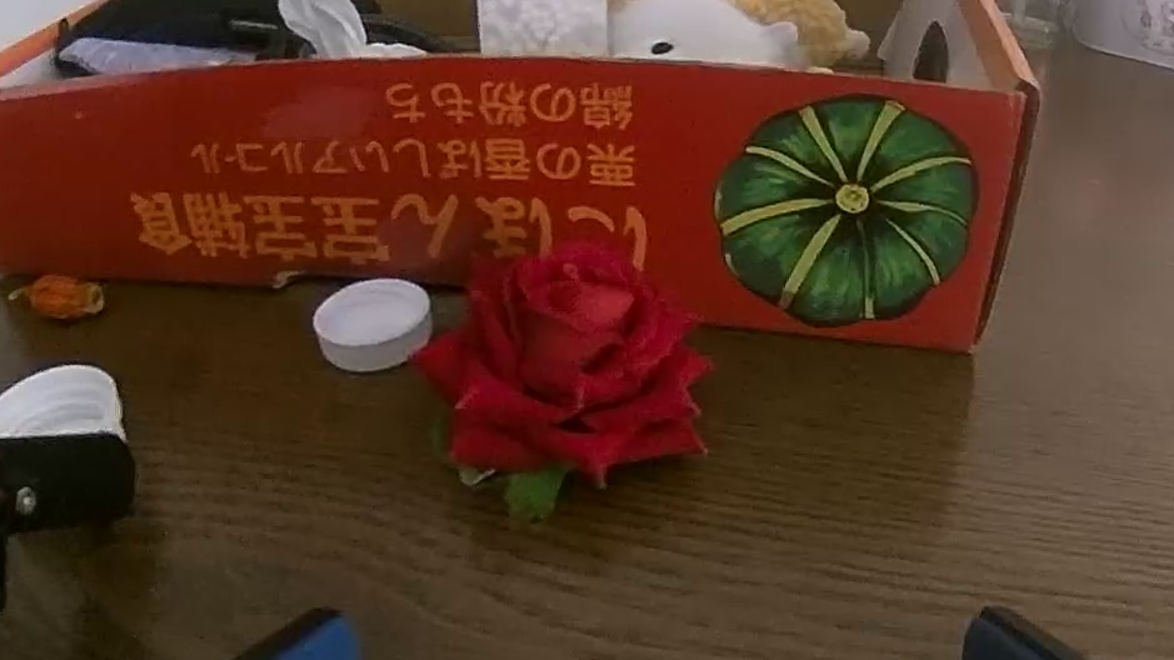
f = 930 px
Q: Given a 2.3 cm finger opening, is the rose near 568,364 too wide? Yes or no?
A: yes
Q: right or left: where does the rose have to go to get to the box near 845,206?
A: right
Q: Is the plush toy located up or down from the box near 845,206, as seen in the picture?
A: up
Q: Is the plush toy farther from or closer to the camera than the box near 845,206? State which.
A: farther
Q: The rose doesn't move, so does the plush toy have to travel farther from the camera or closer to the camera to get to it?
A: closer
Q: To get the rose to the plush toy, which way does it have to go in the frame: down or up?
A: up
